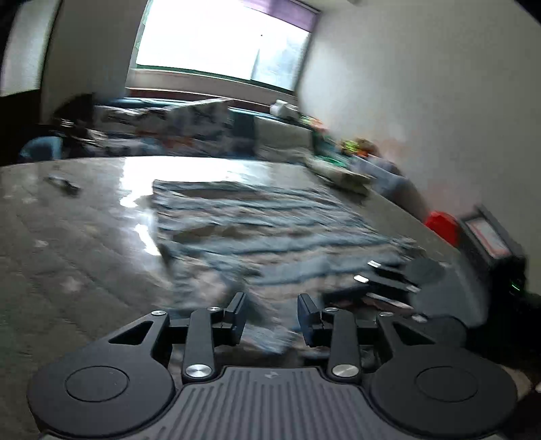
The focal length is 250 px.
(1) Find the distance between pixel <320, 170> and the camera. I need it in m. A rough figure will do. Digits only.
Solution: 0.76
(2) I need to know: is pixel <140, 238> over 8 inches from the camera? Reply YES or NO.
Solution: YES.
